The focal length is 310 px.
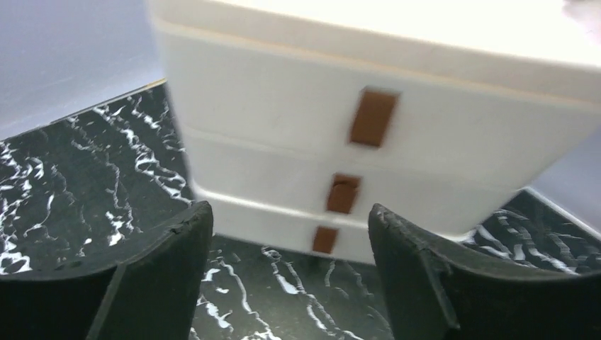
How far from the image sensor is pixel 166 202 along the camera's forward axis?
1.149ft

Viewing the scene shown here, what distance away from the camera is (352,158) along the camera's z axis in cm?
20.9

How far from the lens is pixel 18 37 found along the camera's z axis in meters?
0.349

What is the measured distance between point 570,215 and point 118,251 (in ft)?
1.748

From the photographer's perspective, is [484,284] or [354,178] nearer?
[484,284]

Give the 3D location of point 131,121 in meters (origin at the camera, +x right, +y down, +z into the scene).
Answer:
(-0.227, -0.071, 0.422)

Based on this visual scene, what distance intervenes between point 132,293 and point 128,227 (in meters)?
0.286

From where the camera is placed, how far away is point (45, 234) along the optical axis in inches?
12.25

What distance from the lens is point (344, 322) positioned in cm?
29.3

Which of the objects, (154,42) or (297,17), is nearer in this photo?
(297,17)

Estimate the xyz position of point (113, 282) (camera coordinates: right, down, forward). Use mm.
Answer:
(-42, 25, 69)

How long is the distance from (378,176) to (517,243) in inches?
10.79

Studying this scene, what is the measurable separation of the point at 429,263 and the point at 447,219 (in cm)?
19.2

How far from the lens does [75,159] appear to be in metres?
0.373

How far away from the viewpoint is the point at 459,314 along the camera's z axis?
7.0 cm

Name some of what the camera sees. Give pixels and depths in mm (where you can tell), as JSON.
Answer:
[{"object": "white three-drawer box", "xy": [283, 142]}, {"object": "brown handles", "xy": [344, 193], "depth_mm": 236}]

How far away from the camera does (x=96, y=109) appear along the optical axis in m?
0.429

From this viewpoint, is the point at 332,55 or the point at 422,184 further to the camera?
the point at 422,184
